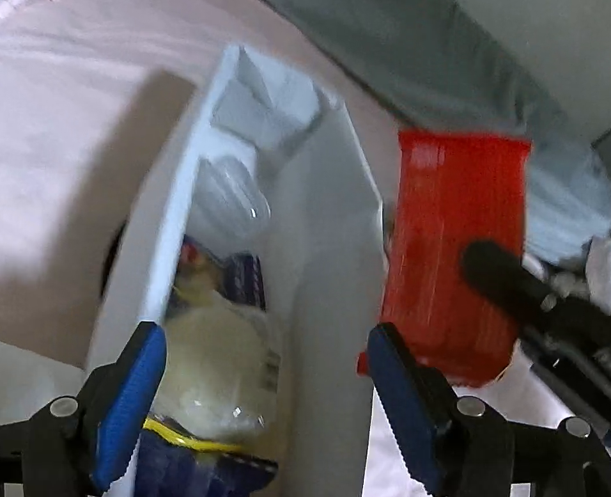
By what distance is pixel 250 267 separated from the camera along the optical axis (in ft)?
0.92

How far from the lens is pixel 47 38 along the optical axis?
269 mm

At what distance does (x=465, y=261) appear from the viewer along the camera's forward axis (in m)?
0.14

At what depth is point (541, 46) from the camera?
1.08 m

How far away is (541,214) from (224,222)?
676 mm

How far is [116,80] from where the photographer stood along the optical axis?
30.1 centimetres

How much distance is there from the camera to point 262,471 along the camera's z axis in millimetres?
177

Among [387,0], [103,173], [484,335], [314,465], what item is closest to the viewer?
[484,335]

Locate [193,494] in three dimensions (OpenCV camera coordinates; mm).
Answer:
(-47, 112, 147)

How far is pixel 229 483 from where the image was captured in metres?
0.16

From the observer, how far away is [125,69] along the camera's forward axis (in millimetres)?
314

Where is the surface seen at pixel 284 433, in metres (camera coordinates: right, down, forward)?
(-0.010, 0.107, 0.209)

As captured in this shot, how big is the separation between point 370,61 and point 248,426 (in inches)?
23.41

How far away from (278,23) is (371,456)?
60.1cm

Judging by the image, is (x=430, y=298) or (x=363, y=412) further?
(x=363, y=412)

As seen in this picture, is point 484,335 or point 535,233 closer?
point 484,335

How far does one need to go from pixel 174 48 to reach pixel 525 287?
1.315 feet

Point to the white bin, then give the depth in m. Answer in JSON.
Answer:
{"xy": [324, 295], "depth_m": 0.261}

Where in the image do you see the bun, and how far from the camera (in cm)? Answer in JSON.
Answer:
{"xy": [219, 370], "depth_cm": 18.4}
